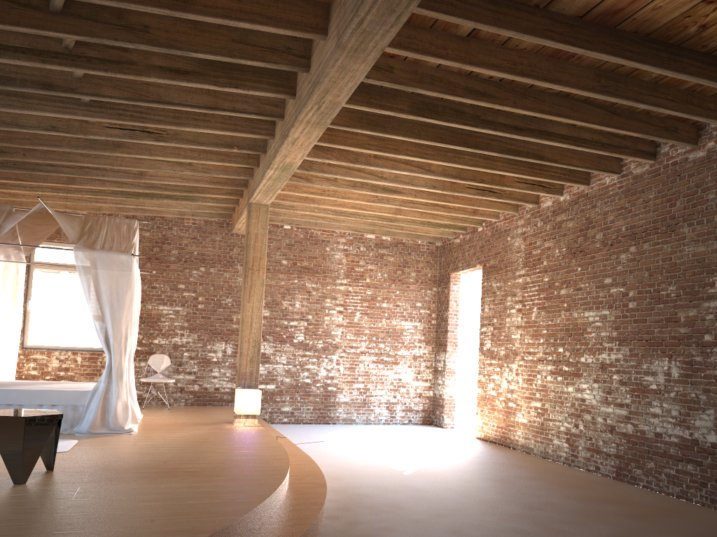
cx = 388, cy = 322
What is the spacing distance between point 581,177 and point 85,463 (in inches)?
260

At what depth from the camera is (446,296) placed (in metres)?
12.1

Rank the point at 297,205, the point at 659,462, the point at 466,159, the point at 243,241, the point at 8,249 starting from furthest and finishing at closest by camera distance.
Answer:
the point at 243,241 → the point at 297,205 → the point at 8,249 → the point at 466,159 → the point at 659,462

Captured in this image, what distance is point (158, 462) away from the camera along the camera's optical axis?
551 cm

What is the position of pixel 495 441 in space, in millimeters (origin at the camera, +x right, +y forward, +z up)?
(1727, 10004, -1942)

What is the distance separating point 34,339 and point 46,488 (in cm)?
679

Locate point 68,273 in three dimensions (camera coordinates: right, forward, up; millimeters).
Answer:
(-5377, 10362, 820)

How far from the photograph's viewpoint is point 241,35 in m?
4.91

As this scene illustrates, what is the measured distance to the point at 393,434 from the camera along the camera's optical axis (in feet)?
34.8

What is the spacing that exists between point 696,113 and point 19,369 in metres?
10.2

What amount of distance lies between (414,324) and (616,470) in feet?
18.9

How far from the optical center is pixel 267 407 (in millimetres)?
11310

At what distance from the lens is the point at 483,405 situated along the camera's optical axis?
411 inches

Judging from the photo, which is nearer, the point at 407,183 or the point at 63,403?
the point at 63,403

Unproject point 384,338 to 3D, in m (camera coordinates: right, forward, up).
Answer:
(-0.10, 12.12, -0.32)

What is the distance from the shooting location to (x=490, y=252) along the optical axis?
10568 millimetres

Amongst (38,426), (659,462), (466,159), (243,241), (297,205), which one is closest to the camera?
(38,426)

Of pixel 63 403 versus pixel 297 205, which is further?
pixel 297 205

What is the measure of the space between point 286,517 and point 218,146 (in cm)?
449

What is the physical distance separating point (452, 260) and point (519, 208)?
7.94 feet

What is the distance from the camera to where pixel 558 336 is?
338 inches

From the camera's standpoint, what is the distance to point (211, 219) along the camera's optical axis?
1109cm

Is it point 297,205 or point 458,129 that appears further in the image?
point 297,205
